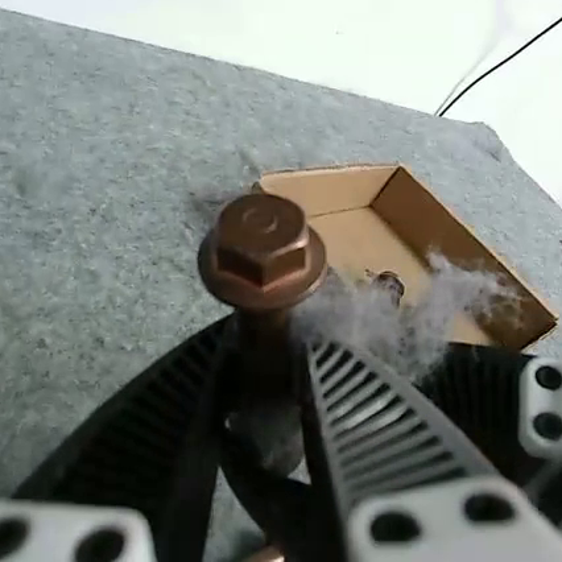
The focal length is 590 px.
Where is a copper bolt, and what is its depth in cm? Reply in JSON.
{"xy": [263, 253], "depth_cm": 9.8}
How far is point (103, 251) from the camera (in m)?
0.300
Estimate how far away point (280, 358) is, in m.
0.119
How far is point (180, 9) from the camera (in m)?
0.537
